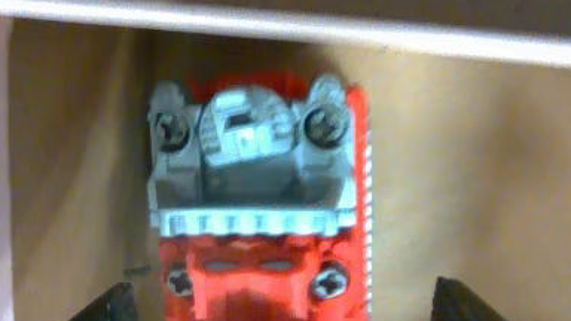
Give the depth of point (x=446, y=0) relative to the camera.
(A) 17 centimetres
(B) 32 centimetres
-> A
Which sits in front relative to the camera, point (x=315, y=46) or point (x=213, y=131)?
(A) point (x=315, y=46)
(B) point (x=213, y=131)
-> B
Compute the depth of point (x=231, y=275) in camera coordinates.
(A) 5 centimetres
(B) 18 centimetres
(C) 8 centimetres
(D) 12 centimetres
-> D
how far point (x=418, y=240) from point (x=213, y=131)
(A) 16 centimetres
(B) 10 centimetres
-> B
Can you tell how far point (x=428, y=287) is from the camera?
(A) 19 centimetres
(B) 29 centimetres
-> A
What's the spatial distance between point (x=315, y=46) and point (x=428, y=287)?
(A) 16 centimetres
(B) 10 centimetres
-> B
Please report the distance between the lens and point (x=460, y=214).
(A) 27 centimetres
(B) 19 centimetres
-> B
